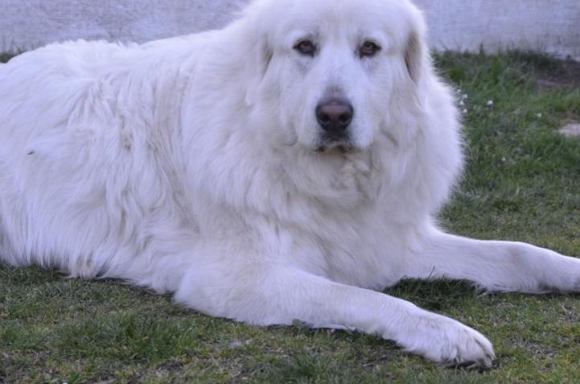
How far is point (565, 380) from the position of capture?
128 inches

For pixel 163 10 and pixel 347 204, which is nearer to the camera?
pixel 347 204

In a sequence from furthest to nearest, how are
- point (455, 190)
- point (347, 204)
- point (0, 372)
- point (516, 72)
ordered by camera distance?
point (516, 72), point (455, 190), point (347, 204), point (0, 372)

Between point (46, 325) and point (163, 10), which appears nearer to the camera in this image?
point (46, 325)

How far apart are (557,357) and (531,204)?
1.73m

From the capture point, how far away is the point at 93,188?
13.8 ft

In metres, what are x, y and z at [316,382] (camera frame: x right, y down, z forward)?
(0.07, 0.54, 3.18)

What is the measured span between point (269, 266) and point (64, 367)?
0.81 metres

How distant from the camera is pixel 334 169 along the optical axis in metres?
3.81

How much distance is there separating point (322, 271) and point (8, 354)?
44.7 inches

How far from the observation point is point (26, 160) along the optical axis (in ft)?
14.2

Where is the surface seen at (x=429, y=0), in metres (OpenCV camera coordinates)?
(0.92, -1.26, 7.26)

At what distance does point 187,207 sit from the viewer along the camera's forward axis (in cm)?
411

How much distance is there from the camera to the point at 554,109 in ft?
20.8

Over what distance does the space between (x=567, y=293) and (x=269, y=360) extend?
1.23 metres

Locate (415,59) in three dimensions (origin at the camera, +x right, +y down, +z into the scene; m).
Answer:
(0.44, -0.46, 3.88)

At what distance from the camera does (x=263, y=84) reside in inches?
150

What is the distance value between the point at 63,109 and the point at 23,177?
315mm

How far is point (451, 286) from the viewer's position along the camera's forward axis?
4049 mm

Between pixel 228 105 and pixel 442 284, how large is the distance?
1018 mm

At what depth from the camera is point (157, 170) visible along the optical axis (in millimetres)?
4180

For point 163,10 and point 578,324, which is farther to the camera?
point 163,10

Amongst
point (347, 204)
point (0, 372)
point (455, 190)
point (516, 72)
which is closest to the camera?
point (0, 372)
